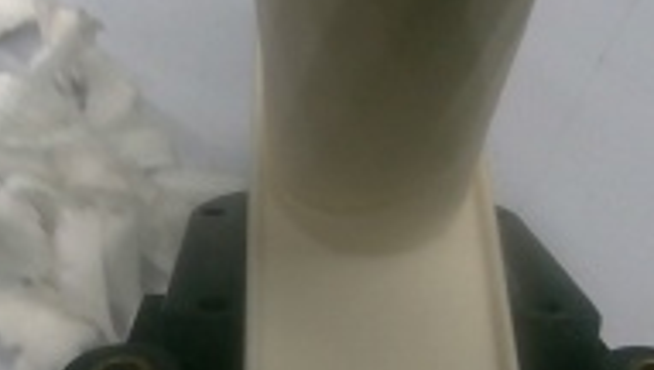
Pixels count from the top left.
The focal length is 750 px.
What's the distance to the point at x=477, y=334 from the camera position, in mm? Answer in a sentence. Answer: That's 80mm.
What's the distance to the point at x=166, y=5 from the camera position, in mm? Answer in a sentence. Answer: That's 203mm.
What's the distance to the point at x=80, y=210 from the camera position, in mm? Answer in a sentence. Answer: That's 164mm.
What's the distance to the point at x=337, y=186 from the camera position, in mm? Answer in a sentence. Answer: That's 85mm.
